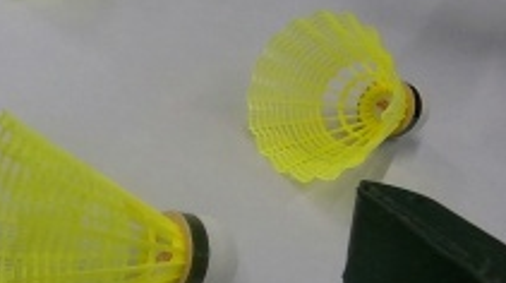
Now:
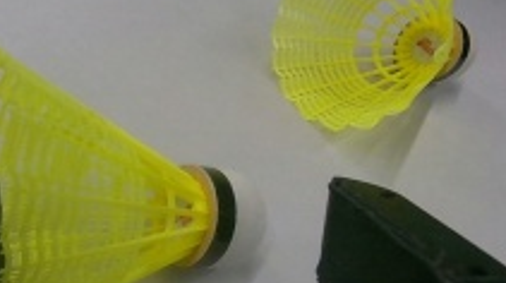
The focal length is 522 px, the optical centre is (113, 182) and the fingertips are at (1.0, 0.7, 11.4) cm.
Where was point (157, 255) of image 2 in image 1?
out of view
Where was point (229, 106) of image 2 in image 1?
[208, 162]
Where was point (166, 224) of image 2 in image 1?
[148, 258]
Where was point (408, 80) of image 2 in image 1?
[369, 136]
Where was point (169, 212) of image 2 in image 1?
[150, 246]
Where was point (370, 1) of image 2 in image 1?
[332, 68]
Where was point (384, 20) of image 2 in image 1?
[346, 84]
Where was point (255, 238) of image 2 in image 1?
[229, 274]
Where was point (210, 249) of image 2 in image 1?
out of view
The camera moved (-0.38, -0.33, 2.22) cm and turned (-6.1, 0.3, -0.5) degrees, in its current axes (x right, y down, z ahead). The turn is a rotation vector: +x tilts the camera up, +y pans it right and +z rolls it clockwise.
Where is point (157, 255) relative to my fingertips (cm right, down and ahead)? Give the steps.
Same point in image 1: out of view, so can't triangulate
Estimated depth ~ 11.9 cm
Right of the camera = (x - centre x) * depth / focal length = (157 - 113) * 11.9 / 522 = 1.0 cm
Down from the camera = (y - centre y) * depth / focal length = (255 - 182) * 11.9 / 522 = 1.7 cm
Offset = (right, down, depth) - fingertips = (1.0, 1.7, 11.9) - (1.0, 0.7, 11.4) = (0.0, 1.0, 0.5) cm
Is that point where the fingertips would close? maybe
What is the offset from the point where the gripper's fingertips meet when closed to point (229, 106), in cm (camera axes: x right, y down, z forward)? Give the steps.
Same point in image 1: (208, 162)
Lens distortion: small
With the camera's turn undone = (208, 162) rotated by (6.1, -0.3, 0.5) degrees = (207, 107)
Shift in x = 207 - 229 = -22 px
Pixels from centre = 207 - 113 = 94 px
Depth = (focal length * move right - pixels from centre * move ahead) / shift = (522 * (-0.38) - 94 * 2.22) / (-22) = (-198.36 - 208.68) / (-22) = -407.04 / (-22) = 18.5 cm
Right of the camera = (x - centre x) * depth / focal length = (229 - 113) * 18.5 / 522 = 4.1 cm
Down from the camera = (y - centre y) * depth / focal length = (106 - 182) * 18.5 / 522 = -2.7 cm
Offset = (right, down, depth) - fingertips = (4.1, -2.7, 18.5) - (1.0, 0.7, 11.4) = (3.1, -3.4, 7.1) cm
Is that point where the fingertips would close? no
